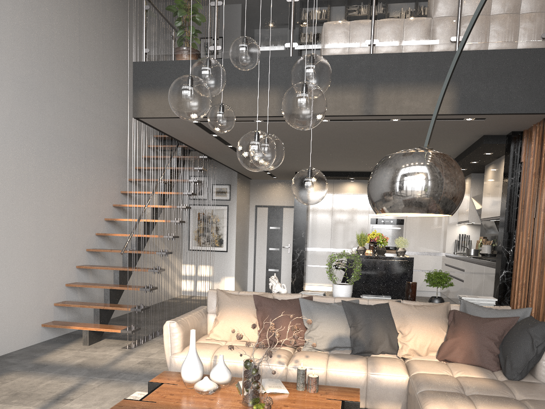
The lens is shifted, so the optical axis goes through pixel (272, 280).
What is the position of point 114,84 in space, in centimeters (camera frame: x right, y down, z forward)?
(-238, -294, 701)

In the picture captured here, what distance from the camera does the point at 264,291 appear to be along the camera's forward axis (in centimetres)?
1107

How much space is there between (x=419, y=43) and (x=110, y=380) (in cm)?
447

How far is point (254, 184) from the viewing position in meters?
10.9

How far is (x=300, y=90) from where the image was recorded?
233 centimetres

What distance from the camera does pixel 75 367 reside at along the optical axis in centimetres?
471

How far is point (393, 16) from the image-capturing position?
4.70 meters

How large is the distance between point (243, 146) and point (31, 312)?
4.03 metres

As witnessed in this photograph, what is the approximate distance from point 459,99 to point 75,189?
15.7ft

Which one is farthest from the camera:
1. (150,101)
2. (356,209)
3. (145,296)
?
(356,209)

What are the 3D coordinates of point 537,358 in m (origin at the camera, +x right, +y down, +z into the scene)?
(2.00, 0.59, 3.52)

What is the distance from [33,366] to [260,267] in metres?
6.80

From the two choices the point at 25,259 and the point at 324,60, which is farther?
the point at 25,259

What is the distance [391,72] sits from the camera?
4675 millimetres

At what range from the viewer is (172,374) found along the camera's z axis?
3439 mm

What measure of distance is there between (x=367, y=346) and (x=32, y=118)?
450cm

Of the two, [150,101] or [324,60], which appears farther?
[150,101]

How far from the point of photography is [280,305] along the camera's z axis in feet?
14.3

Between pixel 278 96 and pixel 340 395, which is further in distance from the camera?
pixel 278 96

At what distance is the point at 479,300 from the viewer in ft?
15.0

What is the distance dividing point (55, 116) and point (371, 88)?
380 centimetres

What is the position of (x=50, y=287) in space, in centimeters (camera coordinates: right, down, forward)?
(-276, 9, 579)

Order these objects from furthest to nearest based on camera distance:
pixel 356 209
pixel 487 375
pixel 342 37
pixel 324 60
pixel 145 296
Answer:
1. pixel 356 209
2. pixel 145 296
3. pixel 342 37
4. pixel 487 375
5. pixel 324 60
